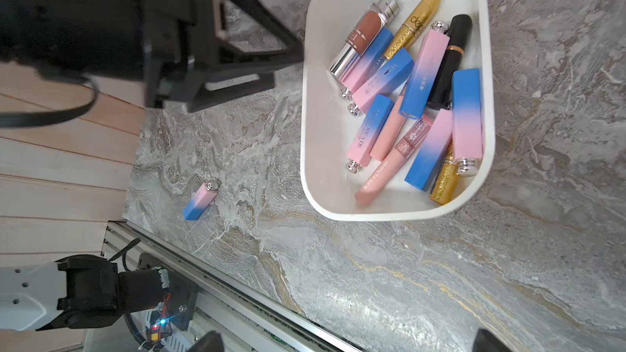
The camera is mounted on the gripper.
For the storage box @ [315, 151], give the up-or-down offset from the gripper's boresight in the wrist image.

up: 10 millimetres

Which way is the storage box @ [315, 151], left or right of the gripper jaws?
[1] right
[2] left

2

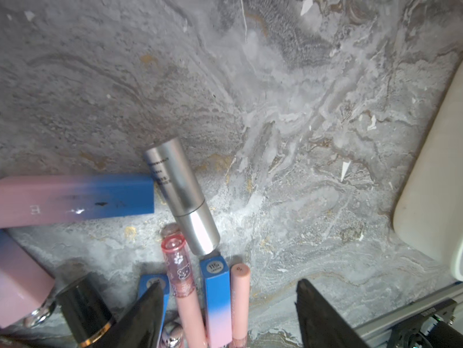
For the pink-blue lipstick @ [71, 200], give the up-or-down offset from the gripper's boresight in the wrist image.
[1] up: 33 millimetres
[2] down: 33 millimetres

1

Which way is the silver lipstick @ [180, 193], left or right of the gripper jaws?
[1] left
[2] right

1

